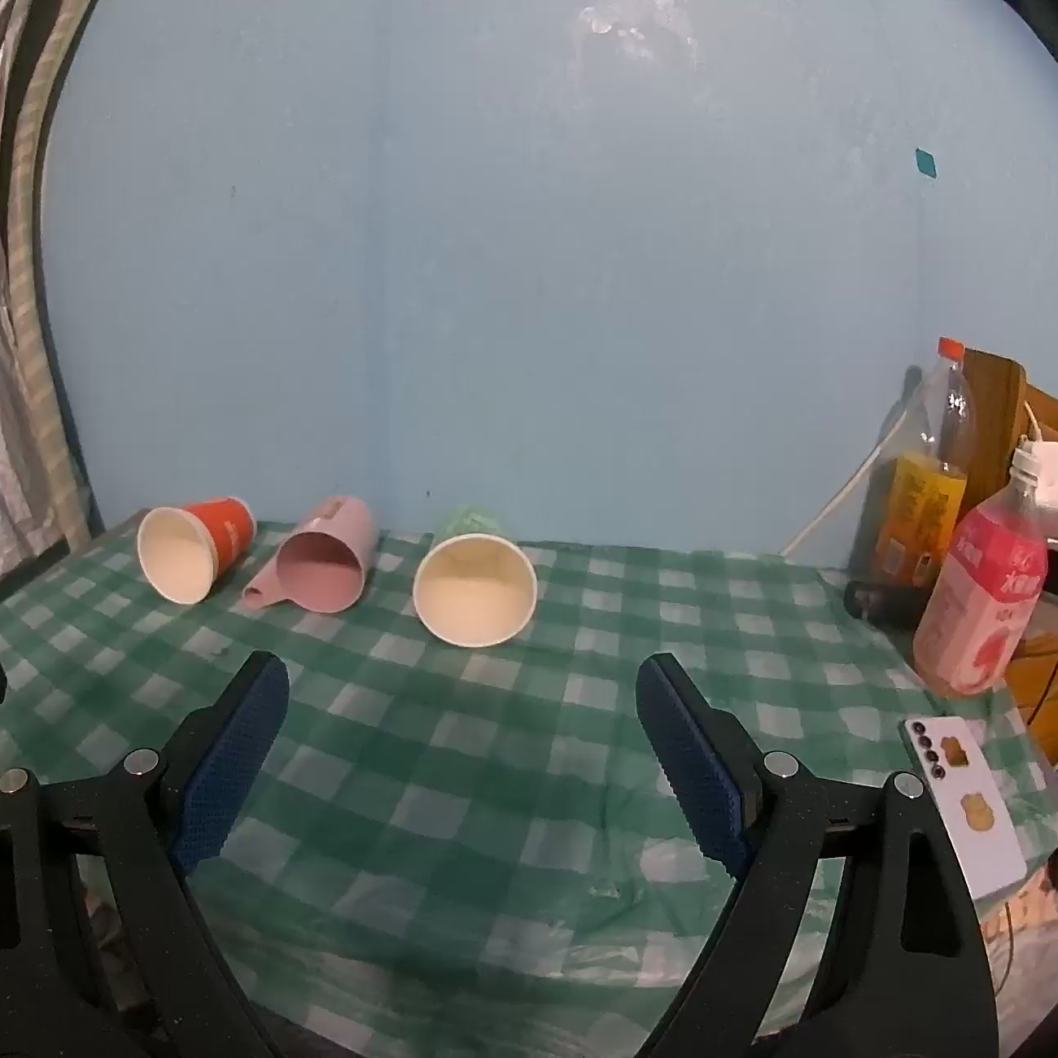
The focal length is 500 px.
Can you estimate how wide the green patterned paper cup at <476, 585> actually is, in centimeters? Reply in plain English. For the green patterned paper cup at <476, 585>, the width is 8.7 centimeters.
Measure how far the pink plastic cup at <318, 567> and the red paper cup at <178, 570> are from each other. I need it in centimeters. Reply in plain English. Measured point to point, the pink plastic cup at <318, 567> and the red paper cup at <178, 570> are 13.9 centimeters apart.
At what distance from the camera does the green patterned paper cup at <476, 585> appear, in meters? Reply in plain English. The depth of the green patterned paper cup at <476, 585> is 0.395 meters.
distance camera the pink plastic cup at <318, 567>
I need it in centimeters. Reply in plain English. The range from the camera to the pink plastic cup at <318, 567> is 41.8 centimeters.
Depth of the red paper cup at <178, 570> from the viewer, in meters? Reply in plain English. Measured from the camera, the red paper cup at <178, 570> is 0.411 meters away.
